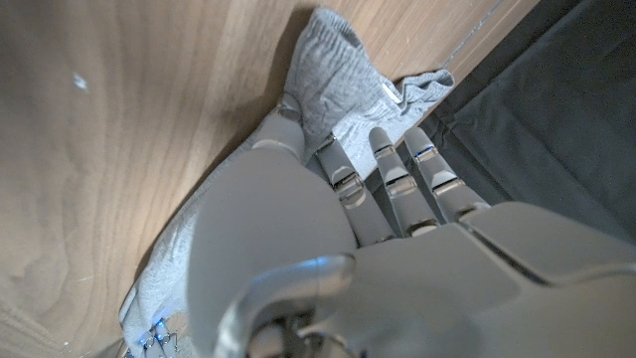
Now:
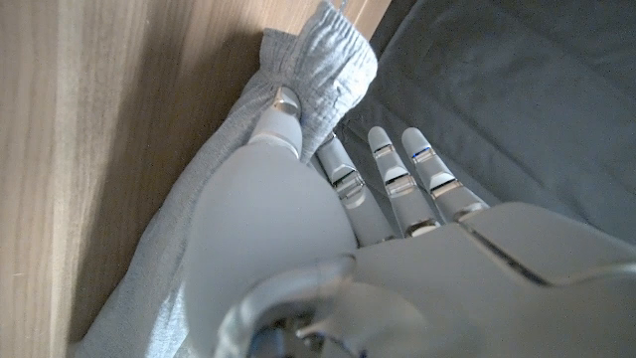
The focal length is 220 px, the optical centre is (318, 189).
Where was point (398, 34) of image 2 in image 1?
[566, 23]
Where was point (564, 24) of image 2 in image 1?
out of view
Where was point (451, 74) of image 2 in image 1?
out of view
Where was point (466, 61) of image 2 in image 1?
out of view
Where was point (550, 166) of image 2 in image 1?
out of view
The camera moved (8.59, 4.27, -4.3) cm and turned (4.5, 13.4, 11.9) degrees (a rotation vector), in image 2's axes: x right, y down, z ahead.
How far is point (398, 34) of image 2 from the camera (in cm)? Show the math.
Match in image 1: (566, 23)
Lens distortion: small, but non-square pixels can throw off triangulation
Depth ≈ 59.4 cm
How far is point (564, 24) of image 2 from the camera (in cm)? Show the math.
Match in image 1: out of view, so can't triangulate
Depth ≈ 47.9 cm
